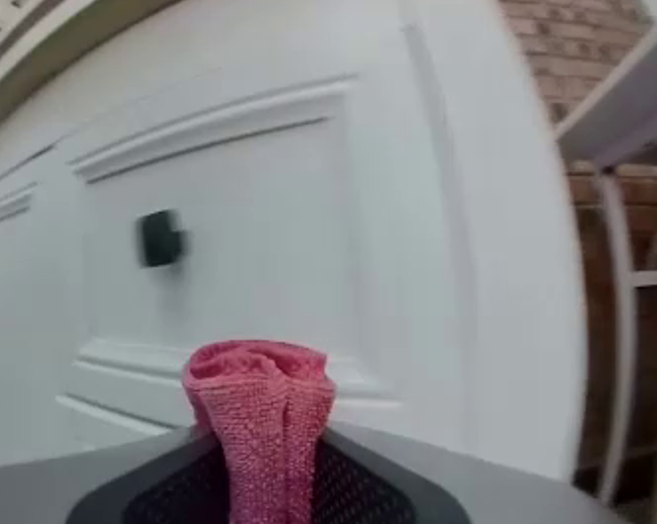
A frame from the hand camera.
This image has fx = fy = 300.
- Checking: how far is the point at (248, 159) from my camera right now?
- 158 mm
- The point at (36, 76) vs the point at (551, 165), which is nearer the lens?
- the point at (551, 165)
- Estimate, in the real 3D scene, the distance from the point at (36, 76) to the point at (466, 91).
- 400 mm
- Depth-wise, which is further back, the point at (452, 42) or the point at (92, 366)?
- the point at (92, 366)
